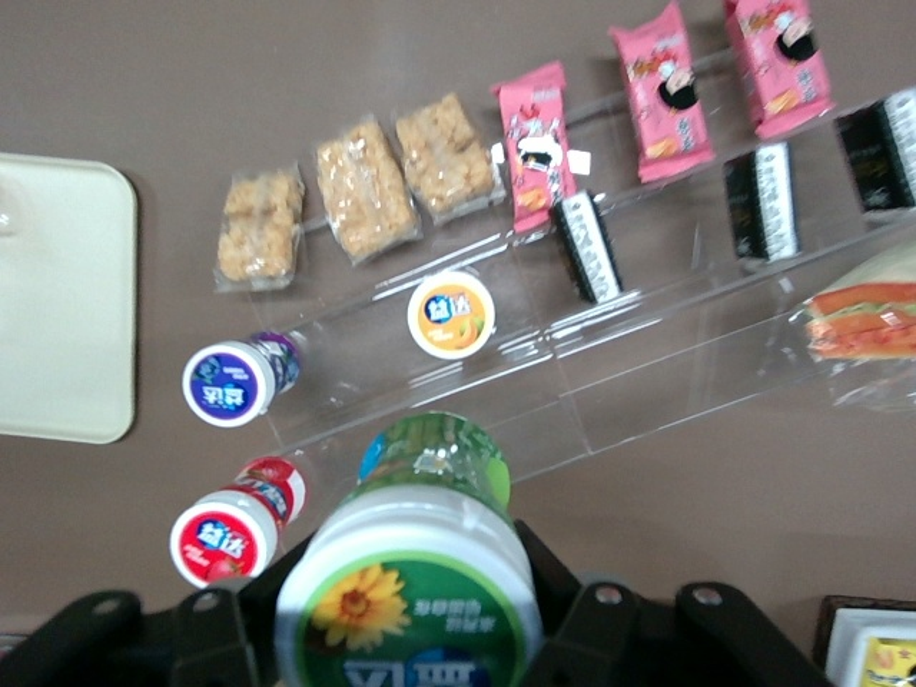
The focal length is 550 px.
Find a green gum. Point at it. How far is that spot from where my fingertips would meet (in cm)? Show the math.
Where the fingertips would meet: pixel (429, 534), depth: about 15.5 cm
Green gum: pixel (415, 574), depth: about 10.7 cm
Forward = object depth - fingertip depth = 10.7 - 15.5 = -4.8 cm
Right of the fingertips: about 0.0 cm
Down from the fingertips: about -0.8 cm
Distance = sqrt(forward^2 + right^2 + down^2) = sqrt((-4.8)^2 + 0.0^2 + (-0.8)^2) = 4.9 cm
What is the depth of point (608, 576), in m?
0.549
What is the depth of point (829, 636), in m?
0.536
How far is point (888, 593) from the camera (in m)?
0.541
